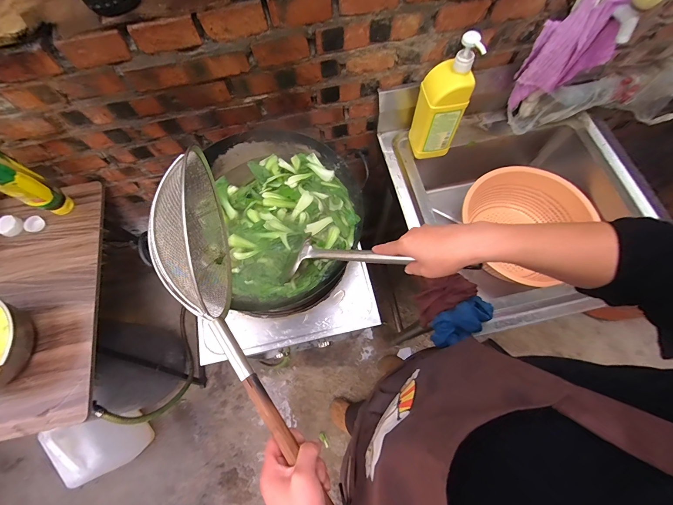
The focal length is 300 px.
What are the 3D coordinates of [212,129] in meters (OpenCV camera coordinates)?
(-0.312, -0.309, 0.756)

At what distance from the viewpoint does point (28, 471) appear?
1245 millimetres

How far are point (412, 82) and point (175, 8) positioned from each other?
0.514 meters

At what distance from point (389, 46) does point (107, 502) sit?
180.3 cm

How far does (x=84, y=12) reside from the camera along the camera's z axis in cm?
51.9

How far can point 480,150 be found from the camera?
33.31 inches

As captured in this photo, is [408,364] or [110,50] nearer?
[408,364]

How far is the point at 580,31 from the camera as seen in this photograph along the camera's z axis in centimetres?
60.6

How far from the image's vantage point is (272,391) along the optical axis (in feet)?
4.386

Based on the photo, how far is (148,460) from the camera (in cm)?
121.4

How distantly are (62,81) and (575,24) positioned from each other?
1.009 metres

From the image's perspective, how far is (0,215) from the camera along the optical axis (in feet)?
2.633

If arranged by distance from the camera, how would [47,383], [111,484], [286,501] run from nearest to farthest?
[286,501], [47,383], [111,484]

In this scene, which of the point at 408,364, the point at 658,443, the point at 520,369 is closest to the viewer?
the point at 658,443

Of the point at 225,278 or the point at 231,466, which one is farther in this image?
the point at 231,466

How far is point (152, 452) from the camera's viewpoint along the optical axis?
1.236m

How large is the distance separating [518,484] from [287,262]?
1.794ft

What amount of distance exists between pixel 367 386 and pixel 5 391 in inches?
44.51

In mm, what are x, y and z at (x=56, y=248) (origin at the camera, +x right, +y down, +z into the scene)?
(-717, -11, 770)

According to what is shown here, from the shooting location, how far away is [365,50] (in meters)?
0.640

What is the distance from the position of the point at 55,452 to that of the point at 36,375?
52.2 centimetres

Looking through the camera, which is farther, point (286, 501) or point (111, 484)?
point (111, 484)

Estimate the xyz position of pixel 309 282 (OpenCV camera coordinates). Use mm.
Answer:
(-57, 65, 645)
